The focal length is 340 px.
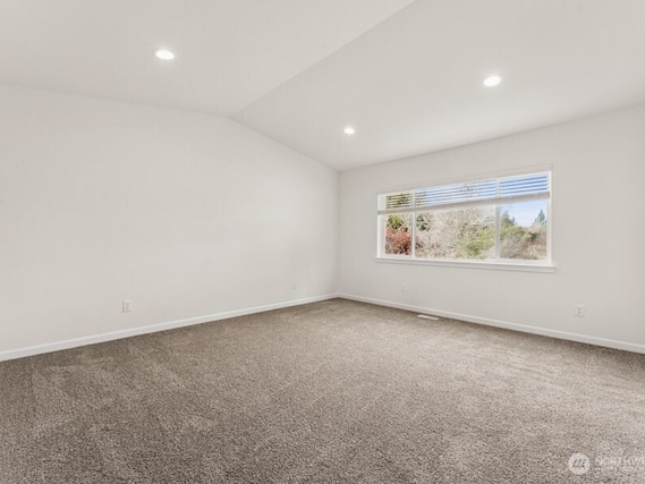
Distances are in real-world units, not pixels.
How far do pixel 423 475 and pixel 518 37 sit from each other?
3.00 m

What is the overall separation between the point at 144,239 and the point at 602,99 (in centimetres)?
499

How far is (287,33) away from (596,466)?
335cm

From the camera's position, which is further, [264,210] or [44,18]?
[264,210]

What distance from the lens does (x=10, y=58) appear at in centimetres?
273

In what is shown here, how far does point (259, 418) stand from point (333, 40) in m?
2.89

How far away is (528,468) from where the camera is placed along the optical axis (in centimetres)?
166

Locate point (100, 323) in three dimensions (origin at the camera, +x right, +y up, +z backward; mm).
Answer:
(-2411, -884, -3662)

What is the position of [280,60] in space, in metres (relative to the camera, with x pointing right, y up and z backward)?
(-0.38, 1.65, -3.08)

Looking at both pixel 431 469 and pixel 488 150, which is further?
pixel 488 150

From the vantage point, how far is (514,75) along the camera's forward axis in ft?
9.95

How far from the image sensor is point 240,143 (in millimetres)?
4837

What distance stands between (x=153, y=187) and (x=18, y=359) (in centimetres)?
212

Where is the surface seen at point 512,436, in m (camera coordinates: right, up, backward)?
(1.07, -1.10, -1.93)

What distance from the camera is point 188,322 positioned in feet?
14.2

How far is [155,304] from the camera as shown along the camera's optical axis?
13.3 ft

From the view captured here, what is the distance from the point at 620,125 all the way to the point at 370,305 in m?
3.82

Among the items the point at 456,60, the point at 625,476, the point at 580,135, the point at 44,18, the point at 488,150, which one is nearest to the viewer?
the point at 625,476

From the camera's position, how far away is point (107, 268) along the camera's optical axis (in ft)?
12.1

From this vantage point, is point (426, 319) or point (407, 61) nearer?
point (407, 61)

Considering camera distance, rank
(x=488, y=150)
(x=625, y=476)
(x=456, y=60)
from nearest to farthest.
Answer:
(x=625, y=476)
(x=456, y=60)
(x=488, y=150)

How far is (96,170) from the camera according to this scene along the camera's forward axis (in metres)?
3.61

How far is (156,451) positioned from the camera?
1.76 m
